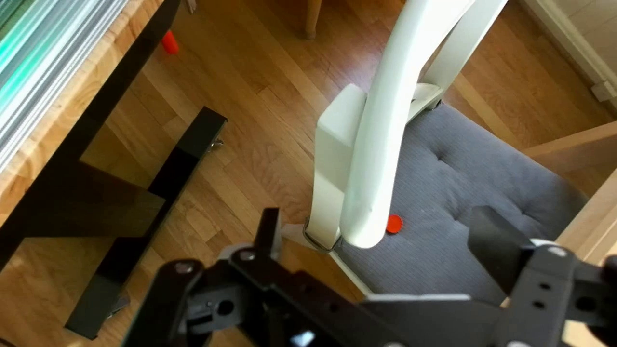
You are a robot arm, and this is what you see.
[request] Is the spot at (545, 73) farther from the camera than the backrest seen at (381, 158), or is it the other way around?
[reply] the spot at (545, 73)
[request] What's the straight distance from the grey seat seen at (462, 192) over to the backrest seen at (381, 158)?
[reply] 629 millimeters
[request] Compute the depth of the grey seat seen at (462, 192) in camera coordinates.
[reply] 726 millimeters
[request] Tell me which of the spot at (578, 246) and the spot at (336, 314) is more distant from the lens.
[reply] the spot at (578, 246)
